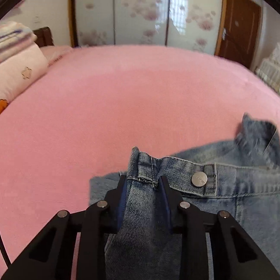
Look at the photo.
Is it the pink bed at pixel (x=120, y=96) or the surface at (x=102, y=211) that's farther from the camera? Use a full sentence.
Between the pink bed at pixel (x=120, y=96) and the surface at (x=102, y=211), the one lying at greater depth is the pink bed at pixel (x=120, y=96).
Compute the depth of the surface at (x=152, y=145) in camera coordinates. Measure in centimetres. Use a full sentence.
In camera coordinates, the surface at (x=152, y=145) has a depth of 20.0 cm.
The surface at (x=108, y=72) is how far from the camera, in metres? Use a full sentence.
From where the picture was taken, the surface at (x=108, y=72) is about 0.425 m away.
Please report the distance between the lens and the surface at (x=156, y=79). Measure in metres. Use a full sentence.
From the viewpoint of this photo, the surface at (x=156, y=79) is 0.372 m away.
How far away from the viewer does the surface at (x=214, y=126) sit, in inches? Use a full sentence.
The estimated depth of the surface at (x=214, y=126) from the camera is 9.3 in.
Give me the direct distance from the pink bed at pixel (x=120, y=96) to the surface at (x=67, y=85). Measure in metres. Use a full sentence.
The actual distance between the pink bed at pixel (x=120, y=96) and the surface at (x=67, y=85) is close to 0.218 m.
